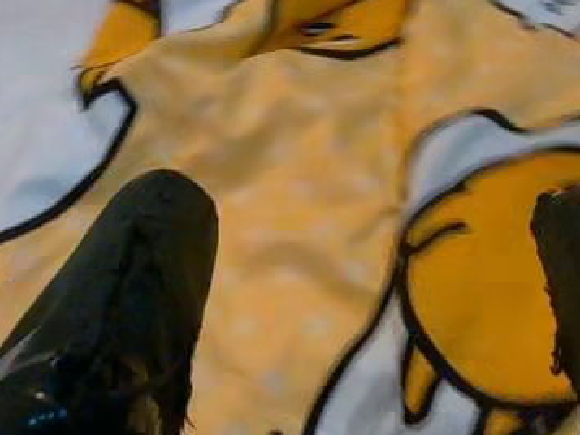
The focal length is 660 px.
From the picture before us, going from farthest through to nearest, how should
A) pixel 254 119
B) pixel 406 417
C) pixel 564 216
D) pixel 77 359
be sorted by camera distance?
pixel 254 119
pixel 406 417
pixel 564 216
pixel 77 359

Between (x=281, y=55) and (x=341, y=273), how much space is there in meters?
0.127

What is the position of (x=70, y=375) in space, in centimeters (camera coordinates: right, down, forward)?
(-2.0, 1.4, 6.4)

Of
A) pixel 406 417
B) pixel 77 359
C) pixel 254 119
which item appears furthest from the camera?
pixel 254 119

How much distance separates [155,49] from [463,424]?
8.86 inches

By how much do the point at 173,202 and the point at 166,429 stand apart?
0.030 meters

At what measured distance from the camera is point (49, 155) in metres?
0.332

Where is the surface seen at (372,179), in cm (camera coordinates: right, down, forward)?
(3.9, -1.8, 30.9)

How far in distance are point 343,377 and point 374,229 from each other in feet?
0.213

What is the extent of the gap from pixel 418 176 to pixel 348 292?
64mm

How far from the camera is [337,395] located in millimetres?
275

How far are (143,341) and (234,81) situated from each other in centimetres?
27.4

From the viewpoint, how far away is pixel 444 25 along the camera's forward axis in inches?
15.45

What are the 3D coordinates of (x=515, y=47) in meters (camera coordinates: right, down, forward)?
(0.134, -0.100, 0.379)

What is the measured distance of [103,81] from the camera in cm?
33.2

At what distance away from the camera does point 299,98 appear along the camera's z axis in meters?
0.330

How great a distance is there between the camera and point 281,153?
0.322m

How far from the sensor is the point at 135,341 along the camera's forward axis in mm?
70

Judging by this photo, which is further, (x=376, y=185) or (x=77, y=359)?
(x=376, y=185)

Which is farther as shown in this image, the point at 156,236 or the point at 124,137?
the point at 124,137

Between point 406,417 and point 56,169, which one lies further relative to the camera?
point 56,169

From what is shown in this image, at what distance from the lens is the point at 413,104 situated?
1.123 ft

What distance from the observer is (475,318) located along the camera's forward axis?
0.274 meters
